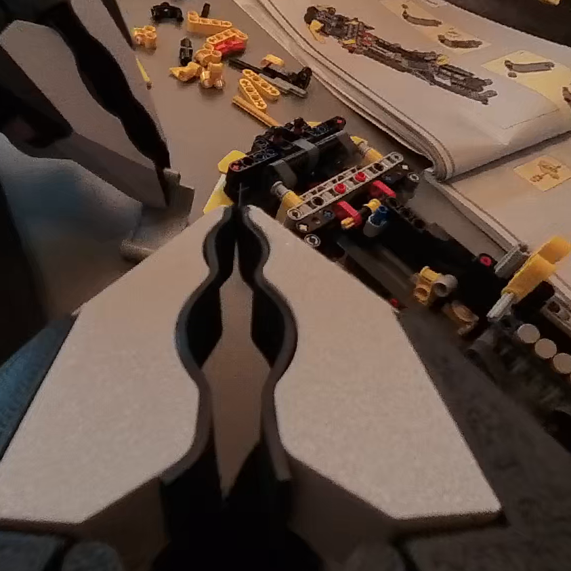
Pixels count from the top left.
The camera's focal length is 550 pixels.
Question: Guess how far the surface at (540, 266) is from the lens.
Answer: 21.1 cm

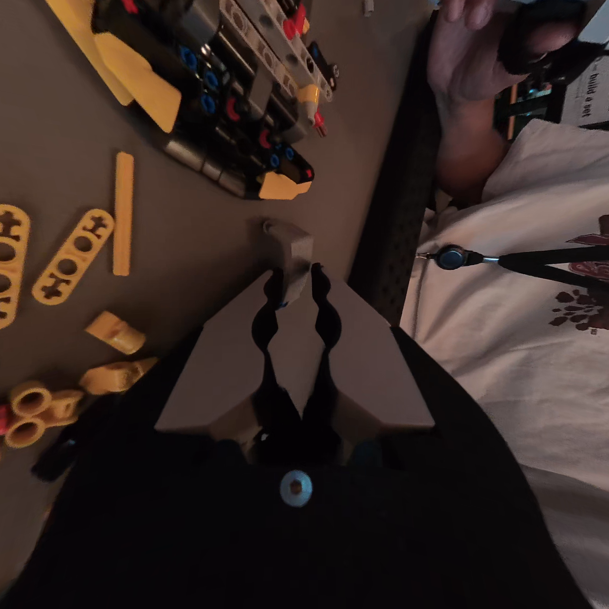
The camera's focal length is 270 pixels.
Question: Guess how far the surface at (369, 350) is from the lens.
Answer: 8.6 cm

